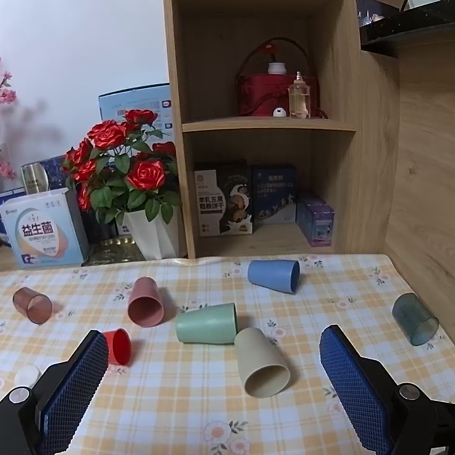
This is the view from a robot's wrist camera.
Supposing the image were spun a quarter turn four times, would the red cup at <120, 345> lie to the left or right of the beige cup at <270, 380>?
left
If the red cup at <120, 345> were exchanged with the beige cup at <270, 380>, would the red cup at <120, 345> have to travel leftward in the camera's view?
no
